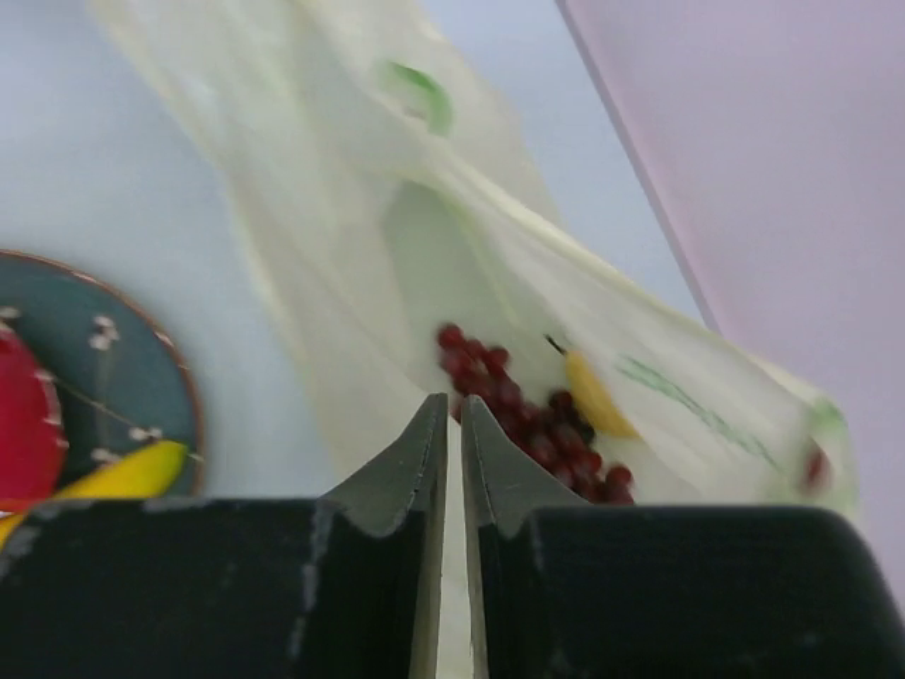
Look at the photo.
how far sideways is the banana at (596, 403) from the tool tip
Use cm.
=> right 10.4 cm
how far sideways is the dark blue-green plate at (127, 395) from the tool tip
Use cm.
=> left 18.5 cm
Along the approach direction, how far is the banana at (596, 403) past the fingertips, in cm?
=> 14.5 cm
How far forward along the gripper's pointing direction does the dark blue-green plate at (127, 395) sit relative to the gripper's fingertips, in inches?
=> 3.6 in
